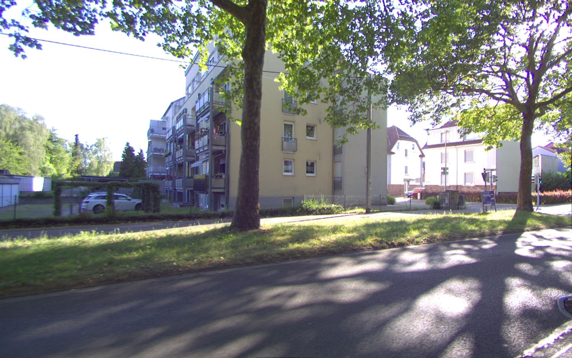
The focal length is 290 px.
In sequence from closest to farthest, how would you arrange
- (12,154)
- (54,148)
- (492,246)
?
(492,246)
(12,154)
(54,148)

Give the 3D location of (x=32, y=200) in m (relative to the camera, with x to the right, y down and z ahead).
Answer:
(-28.80, 2.06, 33.08)

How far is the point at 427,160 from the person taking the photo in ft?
146

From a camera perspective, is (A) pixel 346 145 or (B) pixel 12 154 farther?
(B) pixel 12 154

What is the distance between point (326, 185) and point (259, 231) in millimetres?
16461

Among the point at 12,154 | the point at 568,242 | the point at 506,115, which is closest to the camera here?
the point at 568,242

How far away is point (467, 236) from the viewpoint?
8.61 m

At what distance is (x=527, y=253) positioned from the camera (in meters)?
6.70

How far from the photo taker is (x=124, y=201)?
76.3ft

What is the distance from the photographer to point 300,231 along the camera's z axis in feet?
25.8

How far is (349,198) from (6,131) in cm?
6693

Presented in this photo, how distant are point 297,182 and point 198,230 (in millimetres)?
14607

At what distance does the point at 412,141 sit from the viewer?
55231mm

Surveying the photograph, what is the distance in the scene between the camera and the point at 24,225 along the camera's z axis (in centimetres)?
1034

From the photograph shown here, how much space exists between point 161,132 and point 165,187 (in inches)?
461

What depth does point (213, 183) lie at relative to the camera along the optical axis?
63.2ft

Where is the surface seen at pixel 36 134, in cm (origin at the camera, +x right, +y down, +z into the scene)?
(-5103, -906, 5948)

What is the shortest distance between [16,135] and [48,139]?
431 inches

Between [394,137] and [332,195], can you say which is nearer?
[332,195]

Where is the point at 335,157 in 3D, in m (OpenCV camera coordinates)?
(3.79, -1.80, 23.60)

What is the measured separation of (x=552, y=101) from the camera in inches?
754

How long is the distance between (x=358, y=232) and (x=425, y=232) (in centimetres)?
202

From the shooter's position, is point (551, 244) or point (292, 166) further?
point (292, 166)
